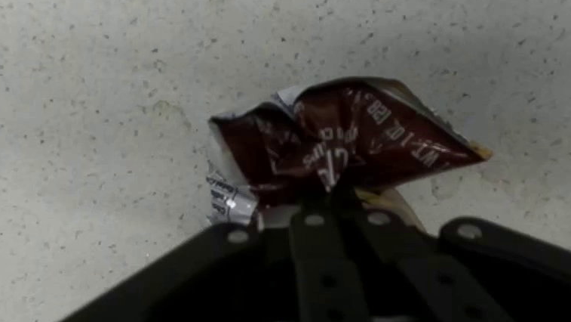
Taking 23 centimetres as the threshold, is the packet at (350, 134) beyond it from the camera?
Nope
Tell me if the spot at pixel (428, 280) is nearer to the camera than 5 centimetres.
Nope
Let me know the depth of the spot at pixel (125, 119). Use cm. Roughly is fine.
Around 26 centimetres.
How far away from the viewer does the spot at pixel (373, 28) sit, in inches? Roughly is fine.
The camera is 10 inches from the spot at pixel (373, 28).
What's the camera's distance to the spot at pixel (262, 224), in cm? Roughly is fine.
Depth: 14 centimetres.
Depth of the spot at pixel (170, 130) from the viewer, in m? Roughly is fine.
0.26 metres, roughly.
